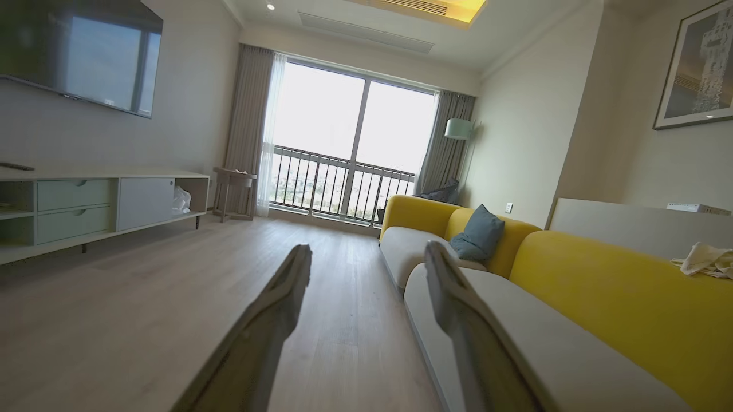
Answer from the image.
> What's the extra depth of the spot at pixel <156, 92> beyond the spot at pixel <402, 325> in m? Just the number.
0.61
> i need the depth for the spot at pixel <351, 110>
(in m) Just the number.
3.53
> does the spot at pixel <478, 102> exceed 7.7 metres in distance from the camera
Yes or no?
no
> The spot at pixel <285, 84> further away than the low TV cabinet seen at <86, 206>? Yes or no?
yes
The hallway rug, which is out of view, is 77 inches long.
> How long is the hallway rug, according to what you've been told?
The hallway rug is 77 inches long.
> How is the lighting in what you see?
Daylight from the big window is so bright that the view outside is washed out, while the room itself is dimmer.
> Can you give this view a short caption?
Bright living room with a balcony window
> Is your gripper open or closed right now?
It's open.
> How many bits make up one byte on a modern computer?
Eight bits
